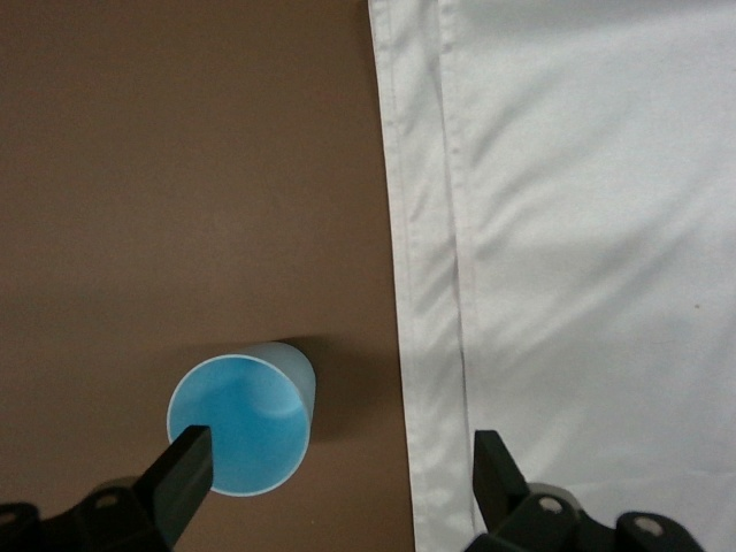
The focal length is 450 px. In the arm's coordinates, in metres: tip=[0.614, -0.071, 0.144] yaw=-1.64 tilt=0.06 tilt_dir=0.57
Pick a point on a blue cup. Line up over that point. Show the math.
Blue cup: pixel (251, 393)
Spot straight below the gripper: (364, 361)
Gap right in the picture: about -0.081 m
Gap up in the picture: about -0.023 m
Picture right, in the arm's axes = (cos(yaw), sin(yaw)) = (cos(-1.64), sin(-1.64)) = (-0.069, -0.998)
Picture up, in the arm's axes = (-sin(yaw), cos(yaw)) = (0.998, -0.069)
Move = gap right * picture right + gap up * picture up = -0.081 * (-0.069, -0.998) + (-0.023) * (0.998, -0.069) = (-0.017, 0.082) m
New position = tip + move = (0.614, -0.071) + (-0.017, 0.082) = (0.597, 0.011) m
Distance to move = sqrt((-0.017)^2 + 0.082^2) = 0.084 m
Lined up already (within 0.02 m)? 0.084 >= 0.02, so no
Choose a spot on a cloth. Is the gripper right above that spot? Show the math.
Cloth: pixel (560, 132)
Spot straight below the gripper: (364, 361)
Gap right in the picture: about 0.133 m
Gap up in the picture: about 0.153 m
Picture right, in the arm's axes = (cos(yaw), sin(yaw)) = (cos(-1.64), sin(-1.64)) = (-0.069, -0.998)
Picture up, in the arm's axes = (-sin(yaw), cos(yaw)) = (0.998, -0.069)
Move = gap right * picture right + gap up * picture up = 0.133 * (-0.069, -0.998) + 0.153 * (0.998, -0.069) = (0.144, -0.143) m
New position = tip + move = (0.614, -0.071) + (0.144, -0.143) = (0.758, -0.214) m
Distance to move = sqrt(0.144^2 + (-0.143)^2) = 0.203 m
Lined up (within 0.02 m)? 0.203 >= 0.02, so no
